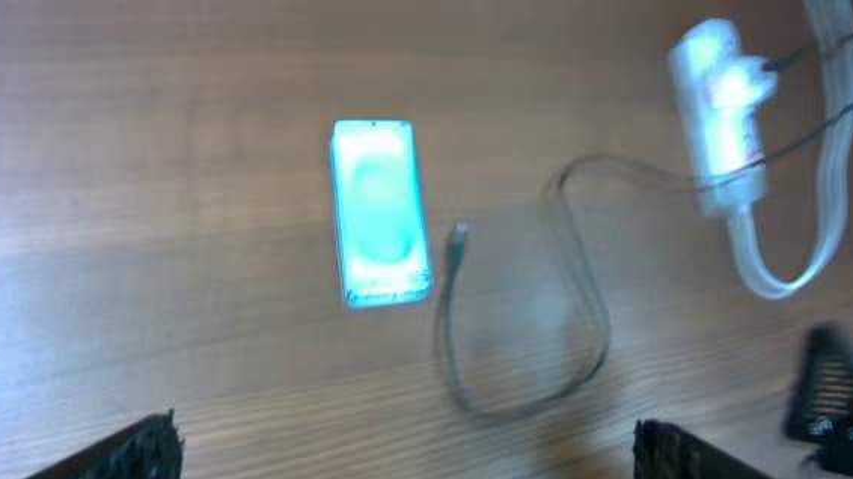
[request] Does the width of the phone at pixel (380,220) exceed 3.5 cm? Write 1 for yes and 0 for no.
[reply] 1
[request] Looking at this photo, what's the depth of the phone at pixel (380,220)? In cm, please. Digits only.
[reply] 40.4
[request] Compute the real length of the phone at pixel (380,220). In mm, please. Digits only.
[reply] 156
